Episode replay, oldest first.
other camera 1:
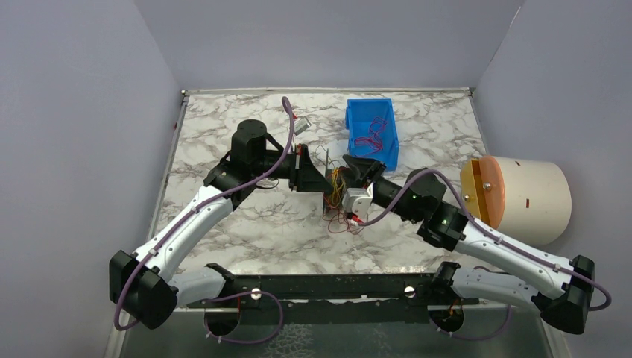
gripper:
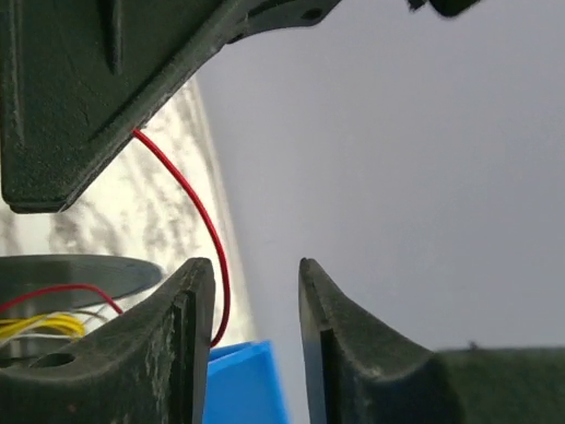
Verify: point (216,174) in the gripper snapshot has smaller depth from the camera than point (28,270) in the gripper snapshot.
no
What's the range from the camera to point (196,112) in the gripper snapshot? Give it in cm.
80.2 cm
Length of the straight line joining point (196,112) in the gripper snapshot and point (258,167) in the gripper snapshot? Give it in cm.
14.6 cm
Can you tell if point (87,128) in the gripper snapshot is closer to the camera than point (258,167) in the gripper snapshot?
yes
